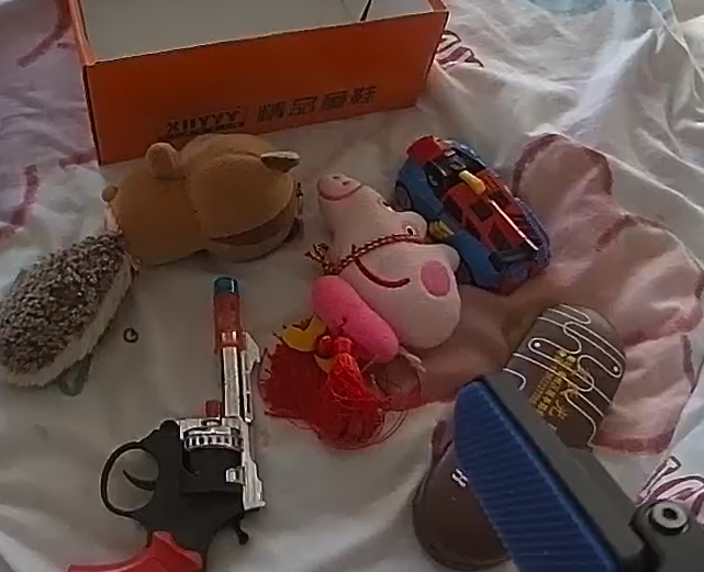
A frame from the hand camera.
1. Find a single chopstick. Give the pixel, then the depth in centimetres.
Not in frame.
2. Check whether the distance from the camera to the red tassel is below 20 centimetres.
No.
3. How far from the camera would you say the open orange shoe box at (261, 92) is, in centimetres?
About 38 centimetres.
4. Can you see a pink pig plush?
Yes.
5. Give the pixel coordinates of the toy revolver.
(174, 471)
